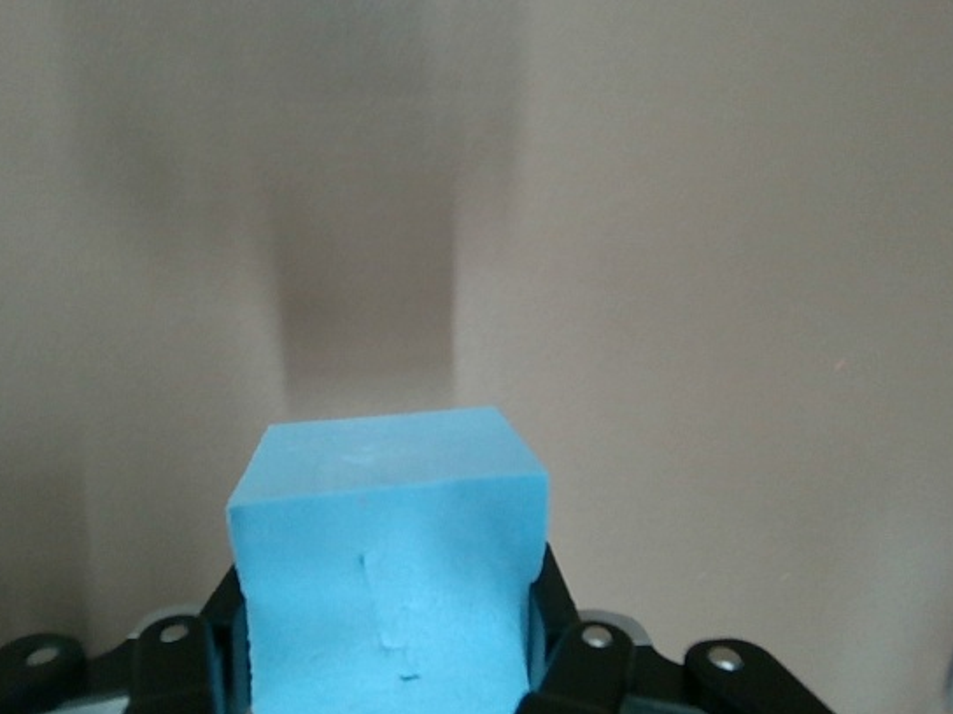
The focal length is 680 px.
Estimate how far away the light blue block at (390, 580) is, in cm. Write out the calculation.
Physical span ~ 5.6 cm
Opposite edges: (242, 580), (531, 580)
Span in pixels = 531 - 242 = 289 px
Distance = focal length * physical span / span in pixels = 680 * 5.6 / 289 = 13.2 cm
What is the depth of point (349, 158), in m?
0.235
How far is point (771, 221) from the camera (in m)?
0.259
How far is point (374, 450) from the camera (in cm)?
15.1
